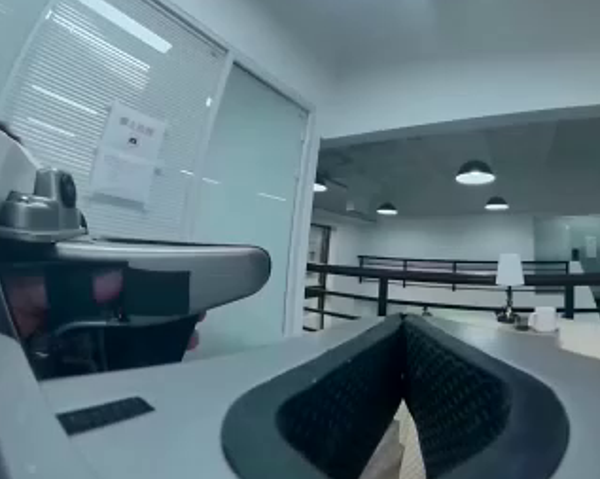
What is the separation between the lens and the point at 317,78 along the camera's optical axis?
7.942 feet

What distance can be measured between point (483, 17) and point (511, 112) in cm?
105.6

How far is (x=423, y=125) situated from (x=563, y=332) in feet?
5.58

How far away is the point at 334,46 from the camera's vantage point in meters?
2.52

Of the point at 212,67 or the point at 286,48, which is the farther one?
the point at 286,48

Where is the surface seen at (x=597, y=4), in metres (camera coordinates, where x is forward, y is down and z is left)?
(0.907, -1.802, -2.162)

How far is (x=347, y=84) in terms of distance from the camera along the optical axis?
8.206 feet

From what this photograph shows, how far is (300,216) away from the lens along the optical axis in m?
2.44

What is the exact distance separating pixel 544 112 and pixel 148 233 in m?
2.58

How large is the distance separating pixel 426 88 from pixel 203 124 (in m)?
1.69

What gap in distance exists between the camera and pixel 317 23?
2327 mm

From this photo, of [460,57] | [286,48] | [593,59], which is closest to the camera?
[593,59]

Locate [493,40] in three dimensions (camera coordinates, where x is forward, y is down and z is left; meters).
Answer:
(1.552, -1.587, -1.444)

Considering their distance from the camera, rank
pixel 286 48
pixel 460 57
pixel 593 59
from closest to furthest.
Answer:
pixel 593 59 < pixel 460 57 < pixel 286 48

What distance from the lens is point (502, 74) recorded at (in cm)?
149.5

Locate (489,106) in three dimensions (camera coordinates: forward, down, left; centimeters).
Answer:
(155.2, -92.5, -129.1)

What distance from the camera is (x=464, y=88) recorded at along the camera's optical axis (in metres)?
1.70

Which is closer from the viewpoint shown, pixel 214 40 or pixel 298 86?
pixel 214 40

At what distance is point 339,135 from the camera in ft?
7.99

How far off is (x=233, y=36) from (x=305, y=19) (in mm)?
874

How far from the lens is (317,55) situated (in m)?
2.39

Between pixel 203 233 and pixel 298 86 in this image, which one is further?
pixel 298 86

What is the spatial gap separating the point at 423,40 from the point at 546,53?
3.686 feet
